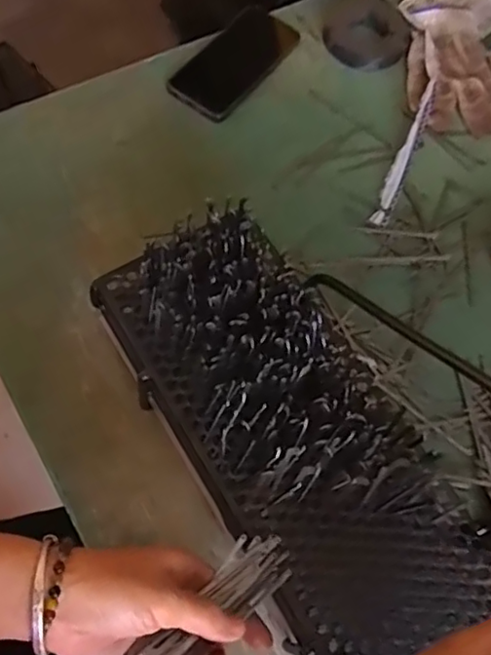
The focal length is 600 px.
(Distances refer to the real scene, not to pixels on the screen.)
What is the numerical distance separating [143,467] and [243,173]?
326 mm

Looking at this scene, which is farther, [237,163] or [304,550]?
[237,163]

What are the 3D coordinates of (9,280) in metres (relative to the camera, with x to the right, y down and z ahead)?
(-0.214, -0.043, 0.528)

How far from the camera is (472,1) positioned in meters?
0.79

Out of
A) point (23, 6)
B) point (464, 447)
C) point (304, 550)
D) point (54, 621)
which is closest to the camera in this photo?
point (54, 621)

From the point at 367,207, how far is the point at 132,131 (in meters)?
0.26

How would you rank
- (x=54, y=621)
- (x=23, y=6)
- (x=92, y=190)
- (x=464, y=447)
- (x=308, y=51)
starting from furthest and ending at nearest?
1. (x=23, y=6)
2. (x=308, y=51)
3. (x=92, y=190)
4. (x=464, y=447)
5. (x=54, y=621)

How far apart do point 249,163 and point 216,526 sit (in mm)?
375

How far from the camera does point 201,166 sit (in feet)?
2.05

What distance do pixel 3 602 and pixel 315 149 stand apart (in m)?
0.53

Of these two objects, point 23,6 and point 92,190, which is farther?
point 23,6

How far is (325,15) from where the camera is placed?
76.3 cm

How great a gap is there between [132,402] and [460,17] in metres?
0.61

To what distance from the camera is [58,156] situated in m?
0.60

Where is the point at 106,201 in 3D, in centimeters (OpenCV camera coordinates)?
(-13.8, -12.4, 58.9)

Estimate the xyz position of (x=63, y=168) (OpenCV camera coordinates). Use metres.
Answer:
(-0.183, -0.159, 0.596)

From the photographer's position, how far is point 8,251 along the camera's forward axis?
0.54 meters

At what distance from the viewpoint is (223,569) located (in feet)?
1.20

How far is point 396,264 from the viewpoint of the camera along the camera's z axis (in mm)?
605

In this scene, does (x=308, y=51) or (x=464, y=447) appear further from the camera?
(x=308, y=51)

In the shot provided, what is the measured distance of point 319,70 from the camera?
0.71 meters

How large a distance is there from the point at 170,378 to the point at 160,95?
370 millimetres

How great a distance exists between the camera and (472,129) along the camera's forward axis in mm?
696
